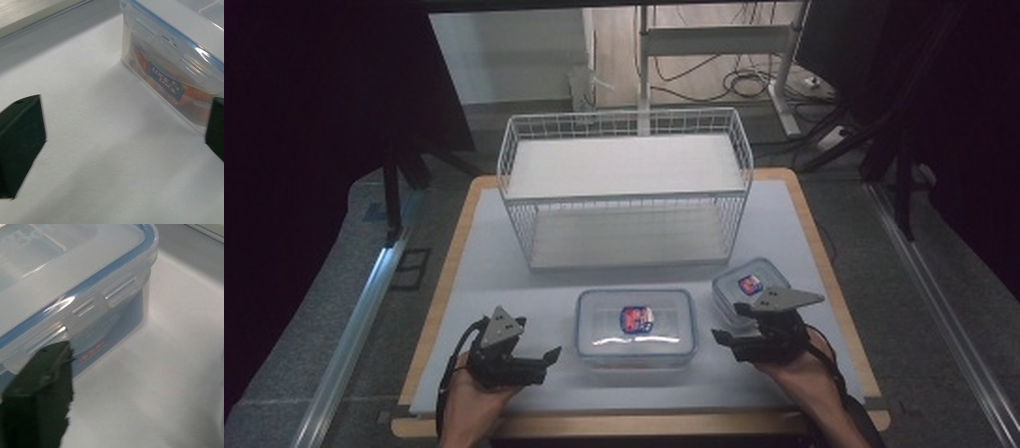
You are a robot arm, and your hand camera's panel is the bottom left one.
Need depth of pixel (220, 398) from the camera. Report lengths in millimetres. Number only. 165
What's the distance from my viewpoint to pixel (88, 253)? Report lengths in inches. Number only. 6.7
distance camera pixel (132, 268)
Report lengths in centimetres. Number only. 16.5
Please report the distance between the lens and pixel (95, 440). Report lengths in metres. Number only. 0.160
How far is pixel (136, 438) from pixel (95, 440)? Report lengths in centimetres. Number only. 2.3
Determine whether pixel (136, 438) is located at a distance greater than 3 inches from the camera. yep
